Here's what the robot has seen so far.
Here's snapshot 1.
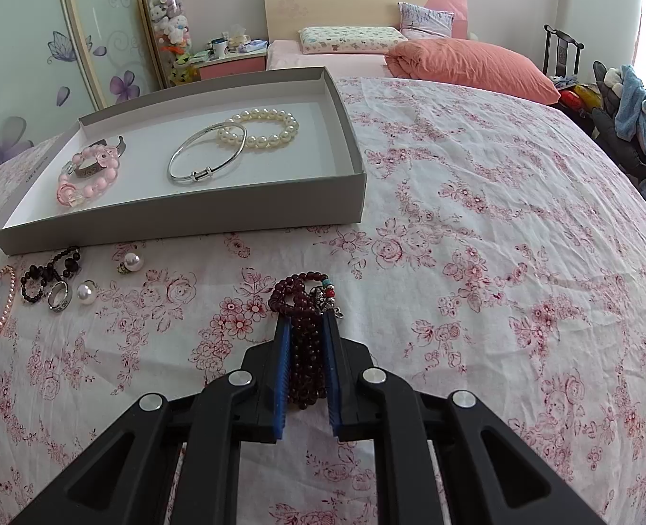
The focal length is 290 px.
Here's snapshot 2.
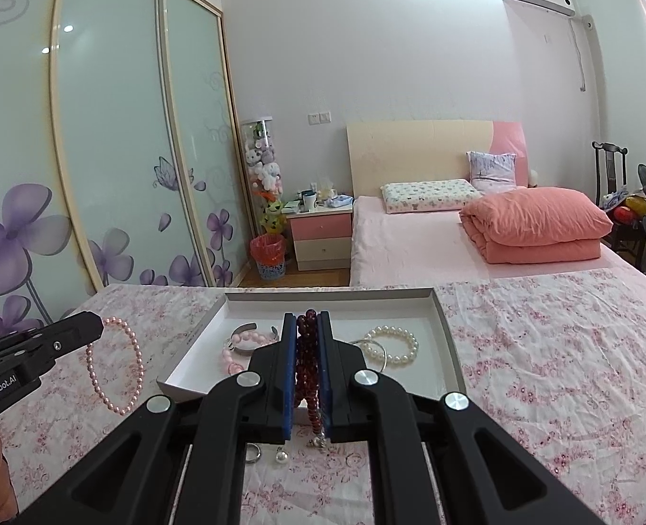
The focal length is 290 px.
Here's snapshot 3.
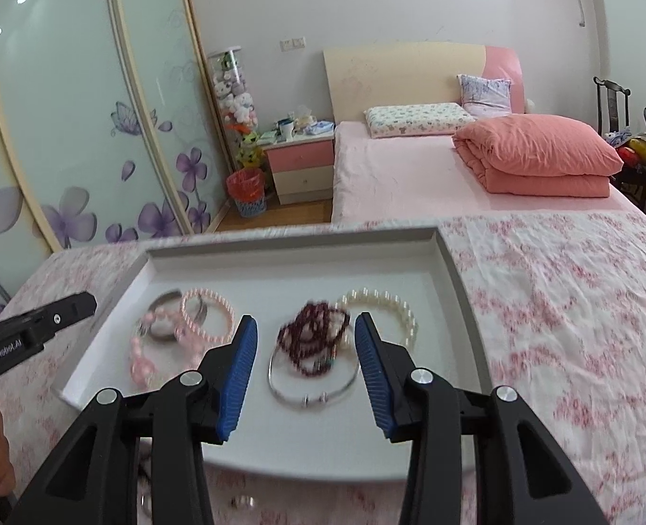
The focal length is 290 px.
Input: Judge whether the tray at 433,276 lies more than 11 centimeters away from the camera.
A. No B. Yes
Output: B
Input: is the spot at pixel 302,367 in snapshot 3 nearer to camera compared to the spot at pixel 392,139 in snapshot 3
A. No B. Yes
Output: B
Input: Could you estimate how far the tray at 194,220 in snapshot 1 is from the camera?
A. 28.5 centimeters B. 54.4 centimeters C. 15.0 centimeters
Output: C
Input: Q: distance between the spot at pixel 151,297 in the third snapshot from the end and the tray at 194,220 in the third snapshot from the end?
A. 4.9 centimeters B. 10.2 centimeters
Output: A
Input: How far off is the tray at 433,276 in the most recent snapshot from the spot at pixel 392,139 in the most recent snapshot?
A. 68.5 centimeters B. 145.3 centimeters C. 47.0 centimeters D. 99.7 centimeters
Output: B
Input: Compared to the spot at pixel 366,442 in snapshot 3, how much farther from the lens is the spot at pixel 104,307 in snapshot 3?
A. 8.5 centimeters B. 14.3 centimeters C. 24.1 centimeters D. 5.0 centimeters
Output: A
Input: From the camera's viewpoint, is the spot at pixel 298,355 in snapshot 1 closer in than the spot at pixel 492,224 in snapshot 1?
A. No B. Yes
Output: B
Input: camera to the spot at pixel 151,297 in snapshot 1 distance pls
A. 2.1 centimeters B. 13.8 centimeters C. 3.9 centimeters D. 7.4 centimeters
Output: B
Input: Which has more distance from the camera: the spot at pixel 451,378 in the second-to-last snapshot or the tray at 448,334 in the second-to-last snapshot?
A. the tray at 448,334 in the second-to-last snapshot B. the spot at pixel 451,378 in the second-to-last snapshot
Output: A
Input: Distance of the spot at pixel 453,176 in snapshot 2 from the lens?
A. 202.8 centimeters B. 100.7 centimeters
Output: A
